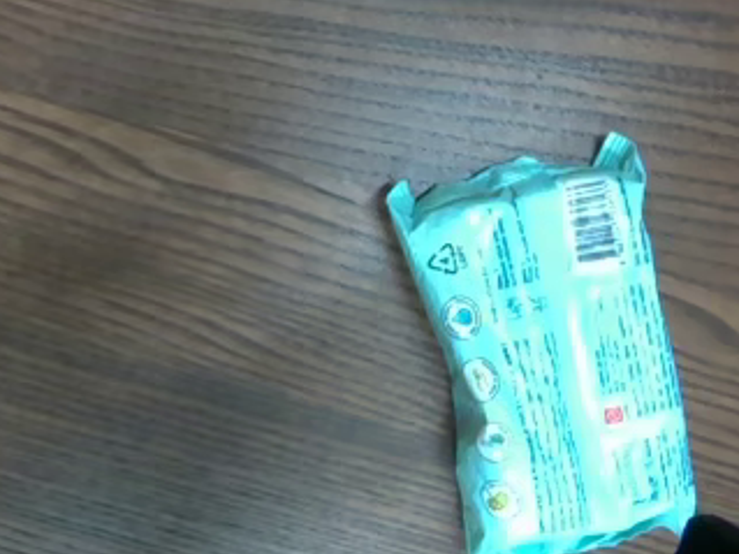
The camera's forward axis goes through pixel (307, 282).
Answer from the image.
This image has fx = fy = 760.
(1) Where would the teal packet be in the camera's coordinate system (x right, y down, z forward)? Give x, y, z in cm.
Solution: 6.5, -1.0, 22.3
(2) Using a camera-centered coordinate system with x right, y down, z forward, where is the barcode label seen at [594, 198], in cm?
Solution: 8.6, -2.5, 22.4
